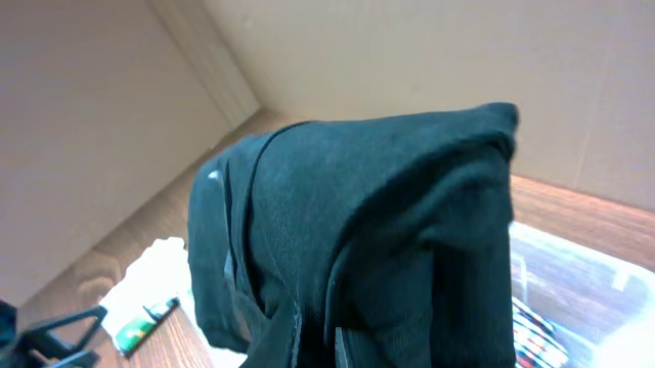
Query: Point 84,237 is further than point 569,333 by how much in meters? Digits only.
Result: 0.483
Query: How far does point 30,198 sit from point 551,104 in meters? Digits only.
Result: 0.985
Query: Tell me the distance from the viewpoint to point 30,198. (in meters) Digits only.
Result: 0.728
